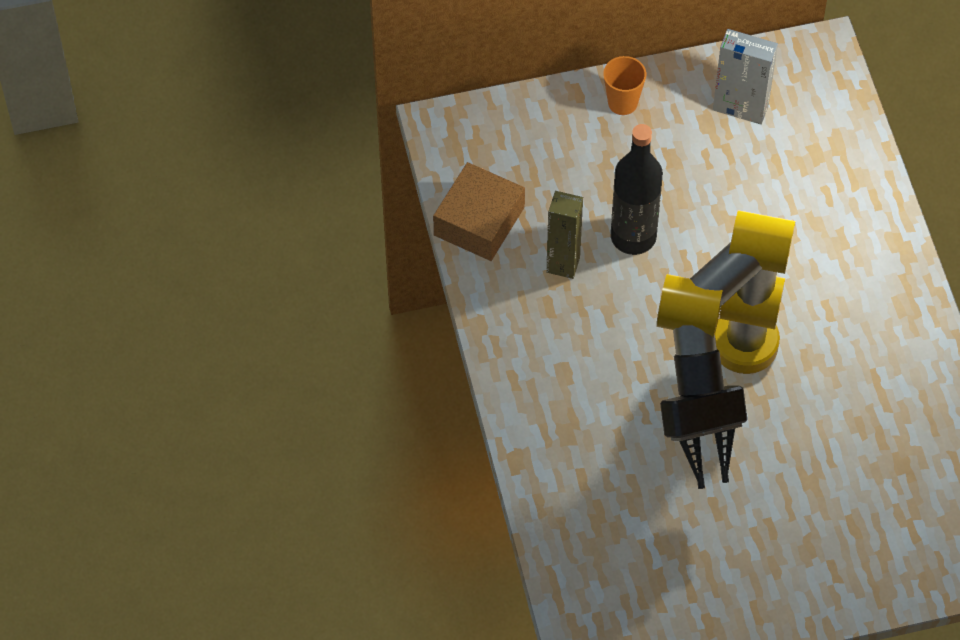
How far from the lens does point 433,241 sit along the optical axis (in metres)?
4.598

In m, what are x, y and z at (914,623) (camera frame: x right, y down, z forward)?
(0.656, 0.458, 4.255)

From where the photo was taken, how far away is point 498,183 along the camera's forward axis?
4579mm

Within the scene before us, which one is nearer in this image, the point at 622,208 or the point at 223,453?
the point at 622,208

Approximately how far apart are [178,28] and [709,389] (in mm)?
2087

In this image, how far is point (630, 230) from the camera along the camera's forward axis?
4520 millimetres

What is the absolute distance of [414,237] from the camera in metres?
5.342

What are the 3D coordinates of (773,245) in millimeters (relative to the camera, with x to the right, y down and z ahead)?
(438, -111, 4201)

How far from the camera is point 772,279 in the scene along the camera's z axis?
4286 mm

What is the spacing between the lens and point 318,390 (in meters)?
5.486

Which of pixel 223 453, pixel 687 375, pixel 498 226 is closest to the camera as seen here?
pixel 687 375

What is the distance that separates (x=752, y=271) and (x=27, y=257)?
193.4 cm

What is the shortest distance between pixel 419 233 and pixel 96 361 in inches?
27.85

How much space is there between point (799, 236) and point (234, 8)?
5.841 ft

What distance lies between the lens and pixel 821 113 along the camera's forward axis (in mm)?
4721

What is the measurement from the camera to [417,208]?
5.257 metres
